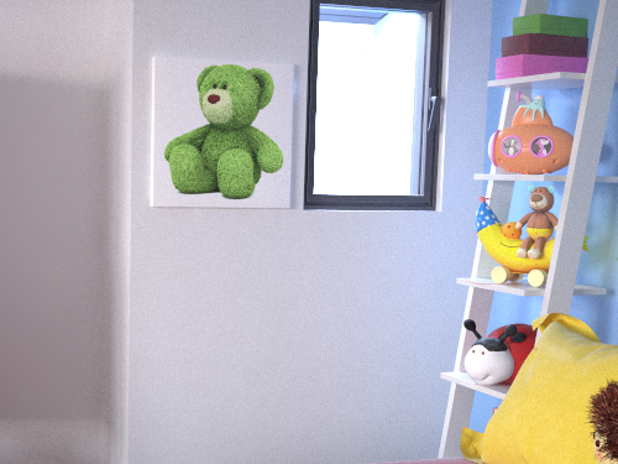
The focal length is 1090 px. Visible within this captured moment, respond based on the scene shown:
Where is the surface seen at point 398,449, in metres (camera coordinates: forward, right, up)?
(3.67, 0.30, -0.73)

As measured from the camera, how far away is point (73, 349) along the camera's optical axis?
357 cm

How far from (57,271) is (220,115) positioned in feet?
2.50

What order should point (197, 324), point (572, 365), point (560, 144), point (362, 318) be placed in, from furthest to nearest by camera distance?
point (362, 318) → point (197, 324) → point (560, 144) → point (572, 365)

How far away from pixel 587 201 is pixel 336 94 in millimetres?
928

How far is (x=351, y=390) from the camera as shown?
359 cm

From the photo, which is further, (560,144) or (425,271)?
(425,271)

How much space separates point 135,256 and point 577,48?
1.41 meters

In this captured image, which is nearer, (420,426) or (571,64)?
(571,64)

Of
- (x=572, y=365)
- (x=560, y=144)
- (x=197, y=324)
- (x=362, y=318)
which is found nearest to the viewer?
(x=572, y=365)

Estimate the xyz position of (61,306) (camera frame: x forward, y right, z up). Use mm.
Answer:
(3545, -816, -243)

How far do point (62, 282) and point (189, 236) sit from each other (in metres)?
0.52

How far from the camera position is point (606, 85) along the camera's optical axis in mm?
3019

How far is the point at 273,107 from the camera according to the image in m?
3.40

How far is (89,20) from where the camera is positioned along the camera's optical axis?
3.54 metres

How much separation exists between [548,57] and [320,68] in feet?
2.36

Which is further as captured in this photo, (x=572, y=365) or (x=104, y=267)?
(x=104, y=267)

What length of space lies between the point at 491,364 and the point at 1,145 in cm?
166

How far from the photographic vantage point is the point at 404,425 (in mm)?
3678

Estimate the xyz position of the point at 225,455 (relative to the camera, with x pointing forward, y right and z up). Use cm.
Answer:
(342, -26, -71)

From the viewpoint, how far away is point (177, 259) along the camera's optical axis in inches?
131

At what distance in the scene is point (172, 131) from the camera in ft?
10.7

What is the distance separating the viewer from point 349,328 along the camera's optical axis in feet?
11.7
